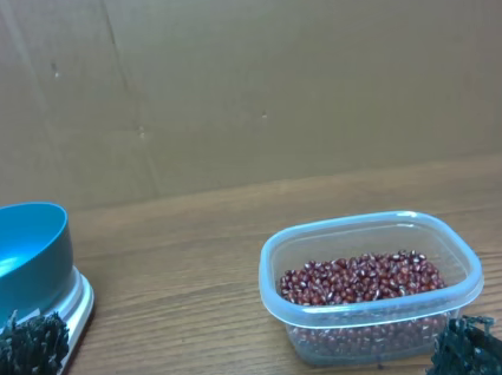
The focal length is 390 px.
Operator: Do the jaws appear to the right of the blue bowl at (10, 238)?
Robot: Yep
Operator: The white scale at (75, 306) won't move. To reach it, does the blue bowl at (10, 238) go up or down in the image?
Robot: Down
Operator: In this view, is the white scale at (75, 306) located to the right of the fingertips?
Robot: Nope
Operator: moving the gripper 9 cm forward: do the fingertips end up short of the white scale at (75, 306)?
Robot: Yep
